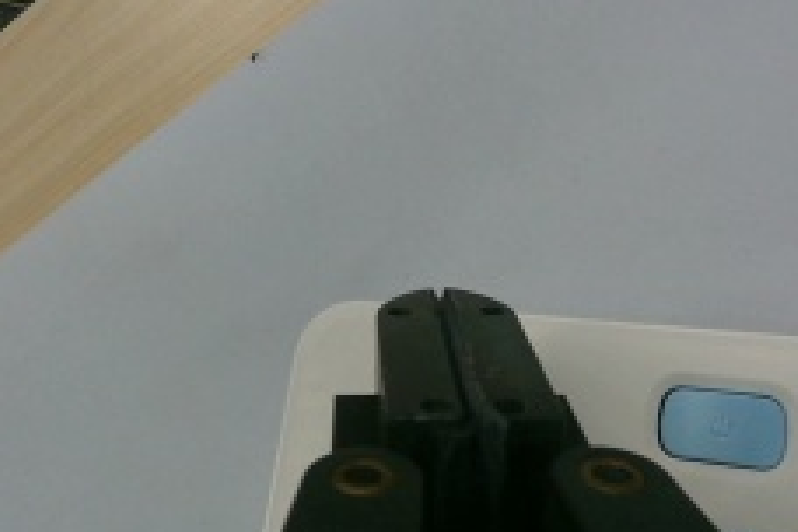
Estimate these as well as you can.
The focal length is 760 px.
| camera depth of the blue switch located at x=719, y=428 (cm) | 11.6 |
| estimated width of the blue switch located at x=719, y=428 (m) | 0.011 |
